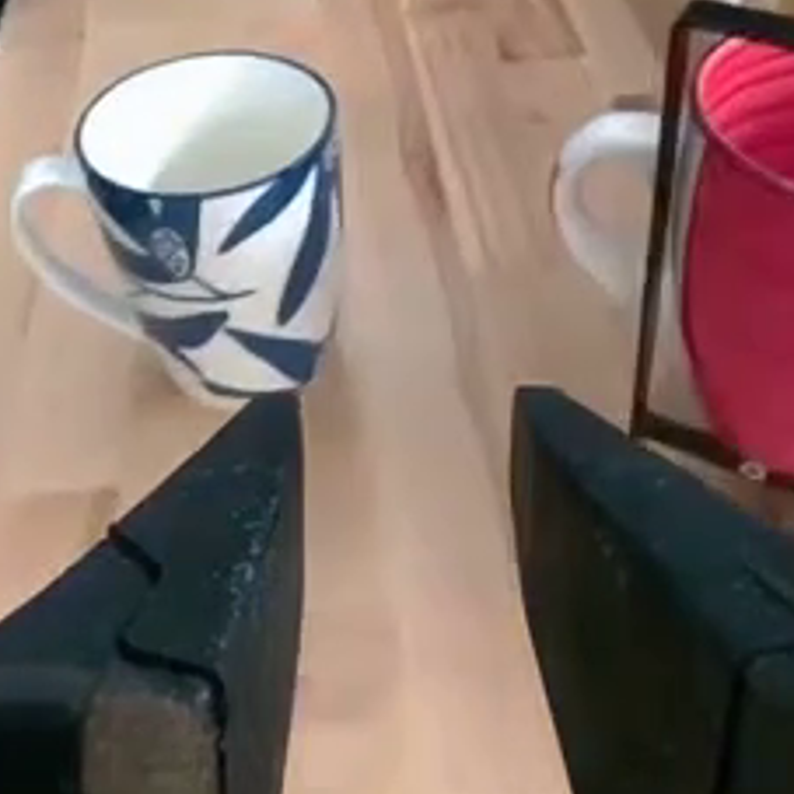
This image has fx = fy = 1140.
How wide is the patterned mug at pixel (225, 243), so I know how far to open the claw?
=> approx. 110 mm
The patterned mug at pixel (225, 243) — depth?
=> approx. 345 mm
